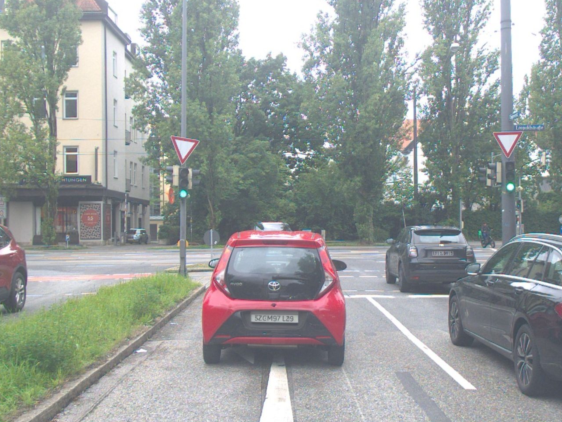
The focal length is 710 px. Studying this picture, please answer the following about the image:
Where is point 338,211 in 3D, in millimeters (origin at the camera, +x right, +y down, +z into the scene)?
(4711, 74, 57953)

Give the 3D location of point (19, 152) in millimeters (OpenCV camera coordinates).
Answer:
(-17779, -3796, 48663)

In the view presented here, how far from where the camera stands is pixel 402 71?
49272mm

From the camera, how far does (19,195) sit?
57.4m

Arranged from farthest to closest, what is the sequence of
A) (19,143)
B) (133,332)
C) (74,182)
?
(74,182) → (19,143) → (133,332)

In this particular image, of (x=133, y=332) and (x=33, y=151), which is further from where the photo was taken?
(x=33, y=151)

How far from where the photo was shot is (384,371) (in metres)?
7.53

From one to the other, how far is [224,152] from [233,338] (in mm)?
42720

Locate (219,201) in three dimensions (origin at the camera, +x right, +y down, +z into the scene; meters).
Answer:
(-4.57, -0.65, 52.46)

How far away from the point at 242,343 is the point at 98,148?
176ft

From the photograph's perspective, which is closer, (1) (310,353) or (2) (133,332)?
(1) (310,353)

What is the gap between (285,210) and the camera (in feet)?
193

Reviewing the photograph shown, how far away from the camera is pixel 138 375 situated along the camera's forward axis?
283 inches

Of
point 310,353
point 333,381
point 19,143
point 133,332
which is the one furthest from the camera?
point 19,143

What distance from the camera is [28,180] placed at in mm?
49979

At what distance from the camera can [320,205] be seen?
58059mm

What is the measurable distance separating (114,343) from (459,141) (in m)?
53.0

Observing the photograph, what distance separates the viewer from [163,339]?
31.4 feet

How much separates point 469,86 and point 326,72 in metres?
12.5

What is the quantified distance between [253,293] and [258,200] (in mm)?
49789

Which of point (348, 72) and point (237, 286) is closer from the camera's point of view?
point (237, 286)

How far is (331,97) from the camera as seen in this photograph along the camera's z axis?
156ft

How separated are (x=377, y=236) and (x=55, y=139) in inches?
1024
